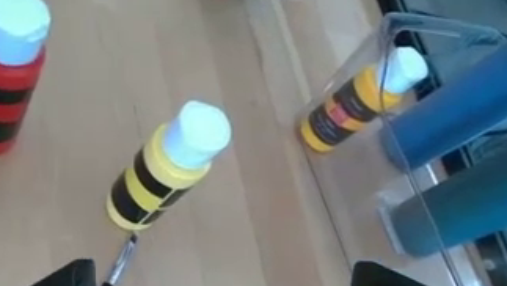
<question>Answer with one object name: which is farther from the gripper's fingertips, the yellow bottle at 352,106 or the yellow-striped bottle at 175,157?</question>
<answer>yellow bottle</answer>
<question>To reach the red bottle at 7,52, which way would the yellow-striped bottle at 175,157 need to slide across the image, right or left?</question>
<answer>left</answer>
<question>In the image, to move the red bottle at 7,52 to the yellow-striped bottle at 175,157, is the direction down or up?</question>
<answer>down</answer>
